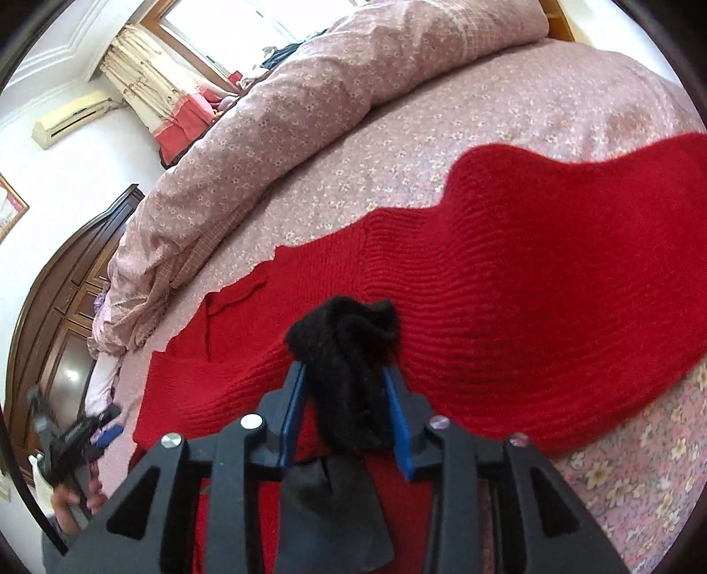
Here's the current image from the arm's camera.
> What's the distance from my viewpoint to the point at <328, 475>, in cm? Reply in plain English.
The point at <328, 475> has a depth from the camera of 10.8 centimetres.
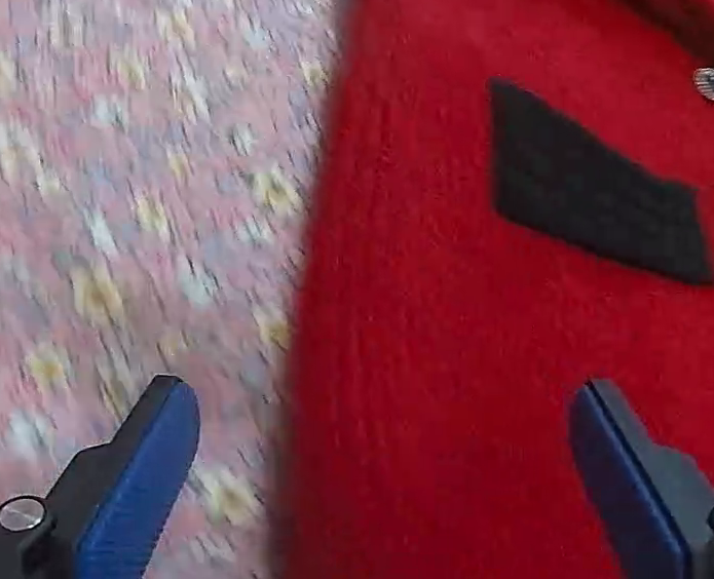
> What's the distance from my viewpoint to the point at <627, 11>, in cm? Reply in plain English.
The point at <627, 11> has a depth from the camera of 25.0 centimetres.
